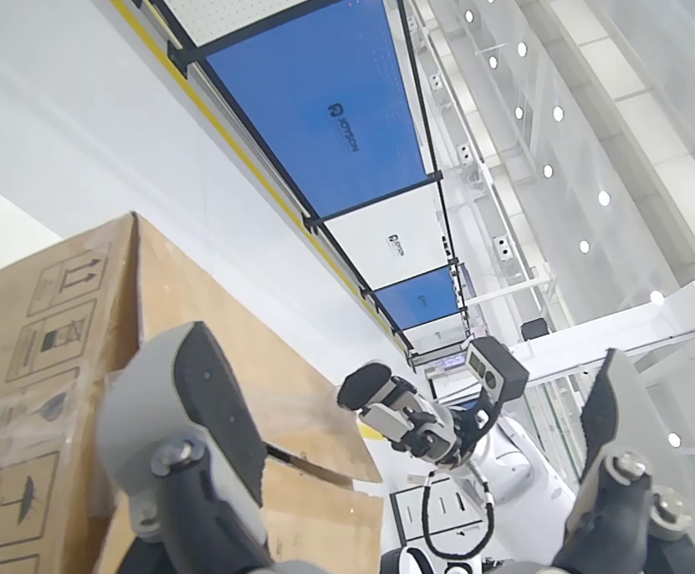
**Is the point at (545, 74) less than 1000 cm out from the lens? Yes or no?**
Yes.

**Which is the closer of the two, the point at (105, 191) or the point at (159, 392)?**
point at (159, 392)

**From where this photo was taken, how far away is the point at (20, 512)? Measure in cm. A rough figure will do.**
16

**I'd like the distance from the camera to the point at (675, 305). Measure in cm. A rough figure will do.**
495

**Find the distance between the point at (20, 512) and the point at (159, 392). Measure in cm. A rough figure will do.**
13

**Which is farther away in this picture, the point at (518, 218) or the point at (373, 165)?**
point at (518, 218)

